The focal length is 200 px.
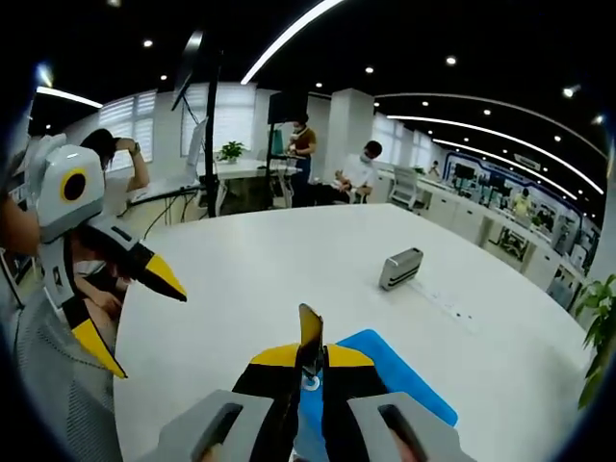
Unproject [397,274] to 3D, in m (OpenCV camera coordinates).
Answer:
(0.170, 0.058, 0.368)

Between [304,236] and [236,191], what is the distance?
2255 millimetres

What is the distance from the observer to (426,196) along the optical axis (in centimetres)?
234.0

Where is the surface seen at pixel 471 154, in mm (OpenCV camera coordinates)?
(4721, -2666, 4123)

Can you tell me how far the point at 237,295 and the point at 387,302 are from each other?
27.4 centimetres

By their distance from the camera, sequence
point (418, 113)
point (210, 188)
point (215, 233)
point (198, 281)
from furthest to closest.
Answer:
point (418, 113)
point (210, 188)
point (215, 233)
point (198, 281)

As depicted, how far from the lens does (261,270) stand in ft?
1.34

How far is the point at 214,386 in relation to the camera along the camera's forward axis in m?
0.18

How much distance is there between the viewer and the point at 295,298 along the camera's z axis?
345mm

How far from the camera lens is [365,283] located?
0.40 metres

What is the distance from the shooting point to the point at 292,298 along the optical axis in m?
0.34

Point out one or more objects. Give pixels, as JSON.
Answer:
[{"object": "tweezers", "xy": [308, 333]}]

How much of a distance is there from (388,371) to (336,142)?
3.78m

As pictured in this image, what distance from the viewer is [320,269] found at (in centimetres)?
43.3

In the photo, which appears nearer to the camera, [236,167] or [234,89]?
[236,167]

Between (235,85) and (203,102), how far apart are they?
0.74 meters

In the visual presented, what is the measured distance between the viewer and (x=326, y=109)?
12.440ft

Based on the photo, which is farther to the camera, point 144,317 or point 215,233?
point 215,233
